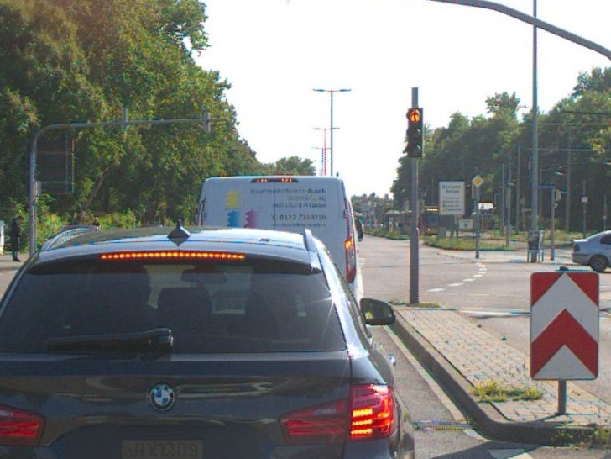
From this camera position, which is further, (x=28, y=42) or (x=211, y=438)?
(x=28, y=42)

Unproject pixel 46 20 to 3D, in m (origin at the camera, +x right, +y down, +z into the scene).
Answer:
(-11.51, -8.83, 60.16)

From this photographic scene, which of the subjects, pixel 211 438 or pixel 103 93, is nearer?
pixel 211 438

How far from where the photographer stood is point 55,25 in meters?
60.1

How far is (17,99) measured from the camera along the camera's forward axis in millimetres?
55634

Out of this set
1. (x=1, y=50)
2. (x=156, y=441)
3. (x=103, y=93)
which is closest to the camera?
(x=156, y=441)

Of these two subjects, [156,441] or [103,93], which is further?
[103,93]

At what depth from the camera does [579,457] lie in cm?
941

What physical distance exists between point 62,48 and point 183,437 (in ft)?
189

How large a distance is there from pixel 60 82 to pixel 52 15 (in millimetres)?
3306

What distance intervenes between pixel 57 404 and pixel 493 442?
215 inches

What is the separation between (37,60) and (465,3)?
33.9m

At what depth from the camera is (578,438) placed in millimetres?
9492

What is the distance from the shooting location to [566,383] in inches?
467

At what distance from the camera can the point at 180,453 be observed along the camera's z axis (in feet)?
14.8

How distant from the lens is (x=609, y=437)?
30.9 ft

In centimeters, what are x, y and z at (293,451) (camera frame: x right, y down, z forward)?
(-4, 67, 431)

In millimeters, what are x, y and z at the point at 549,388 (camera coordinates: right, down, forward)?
(2113, 1311, 11735)

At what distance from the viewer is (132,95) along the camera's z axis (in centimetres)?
6621

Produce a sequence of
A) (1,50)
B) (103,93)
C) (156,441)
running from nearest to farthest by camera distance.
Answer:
(156,441)
(1,50)
(103,93)

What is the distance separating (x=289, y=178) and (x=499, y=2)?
13.4m

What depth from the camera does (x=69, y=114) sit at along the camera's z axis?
58768 mm

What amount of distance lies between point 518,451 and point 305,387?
481cm
